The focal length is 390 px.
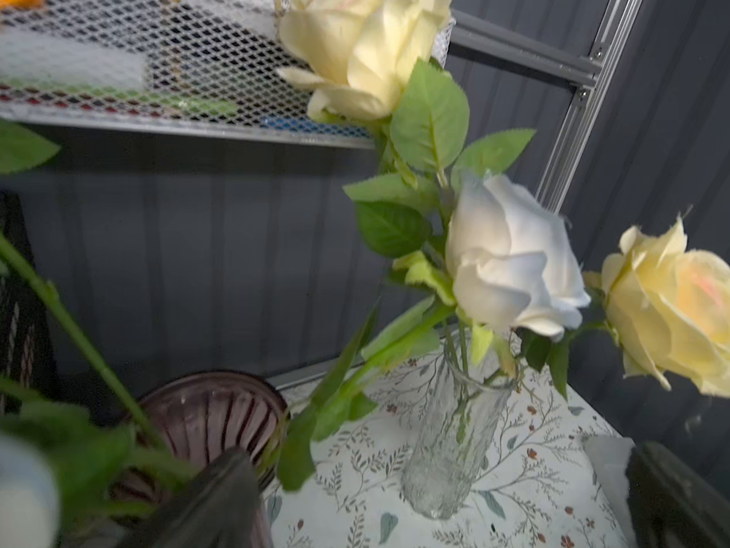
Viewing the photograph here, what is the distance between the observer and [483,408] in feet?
1.194

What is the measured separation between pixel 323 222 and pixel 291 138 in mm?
216

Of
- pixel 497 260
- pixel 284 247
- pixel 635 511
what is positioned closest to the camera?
pixel 635 511

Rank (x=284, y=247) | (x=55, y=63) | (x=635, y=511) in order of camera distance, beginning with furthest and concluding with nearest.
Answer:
(x=284, y=247) → (x=55, y=63) → (x=635, y=511)

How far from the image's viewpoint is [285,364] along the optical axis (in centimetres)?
59.9

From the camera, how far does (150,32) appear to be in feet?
0.836

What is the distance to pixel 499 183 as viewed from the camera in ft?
0.499

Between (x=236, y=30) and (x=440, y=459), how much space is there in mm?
393

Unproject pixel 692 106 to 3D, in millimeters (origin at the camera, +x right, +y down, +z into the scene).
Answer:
(429, -205, 428)

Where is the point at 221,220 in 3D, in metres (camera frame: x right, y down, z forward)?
(-0.148, -0.056, 0.449)

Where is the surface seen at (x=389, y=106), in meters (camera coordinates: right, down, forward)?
(0.012, -0.072, 0.174)

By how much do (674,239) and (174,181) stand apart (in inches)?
16.41

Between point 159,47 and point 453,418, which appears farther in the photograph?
point 453,418

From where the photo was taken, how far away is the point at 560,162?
600 mm

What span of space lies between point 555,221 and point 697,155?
482mm

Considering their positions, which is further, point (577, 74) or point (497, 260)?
point (577, 74)

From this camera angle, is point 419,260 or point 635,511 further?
point 419,260

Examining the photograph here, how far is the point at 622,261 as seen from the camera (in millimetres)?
176

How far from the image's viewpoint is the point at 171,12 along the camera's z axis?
0.843ft

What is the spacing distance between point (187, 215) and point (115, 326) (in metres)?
0.143

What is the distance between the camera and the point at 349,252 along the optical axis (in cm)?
54.3

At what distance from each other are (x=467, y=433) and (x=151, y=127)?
35.0 cm

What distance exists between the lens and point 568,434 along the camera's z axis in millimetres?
547
